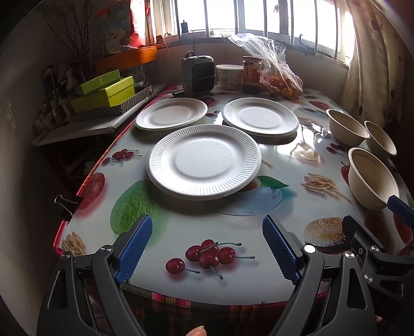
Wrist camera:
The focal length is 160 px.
Relative to the camera, pixel (192,52) sits at a depth of 411 mm.
Looking through the camera, the table located at (233,227) is about 165 mm away.
Comparing pixel (79,122) and pixel (342,148), the smaller distance from the camera belongs to pixel (342,148).
The distance separating the table located at (233,227) and pixel (293,54) is roughly 829 mm.
The nearer to the camera, of pixel (92,166) and pixel (193,59), is pixel (193,59).
The distance between the lens and pixel (293,54) is 518 mm.
